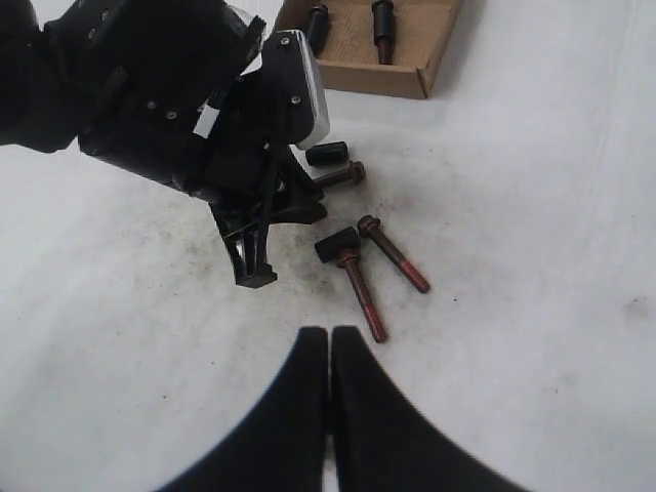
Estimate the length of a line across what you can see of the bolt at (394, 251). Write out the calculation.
True size ≈ 7.2 cm
Edge pixels: (361, 219), (429, 284)
Size in the image = √((429 − 361)² + (284 − 219)²) = 94 px
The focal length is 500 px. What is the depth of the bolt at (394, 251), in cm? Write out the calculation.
Distance from the camera = focal length × true size / size in the image = 500 × 7.2 / 94 = 38.3 cm
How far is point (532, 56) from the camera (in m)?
0.413
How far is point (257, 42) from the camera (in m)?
0.264
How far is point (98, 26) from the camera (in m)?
0.230
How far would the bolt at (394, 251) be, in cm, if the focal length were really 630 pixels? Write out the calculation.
Distance from the camera = focal length × true size / size in the image = 630 × 7.2 / 94 = 48.3 cm
